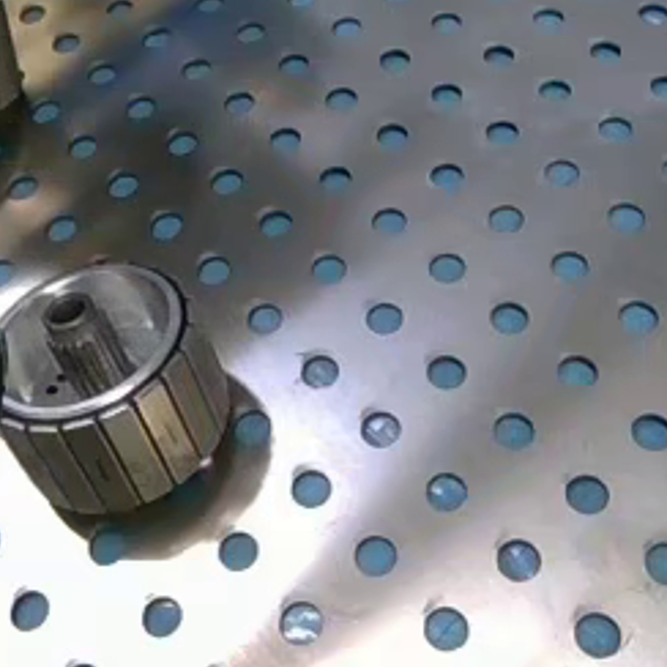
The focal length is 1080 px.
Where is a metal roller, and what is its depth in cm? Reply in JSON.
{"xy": [116, 389], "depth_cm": 16.0}
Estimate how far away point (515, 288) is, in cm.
19.6
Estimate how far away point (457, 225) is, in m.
0.206
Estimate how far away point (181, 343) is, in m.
0.164
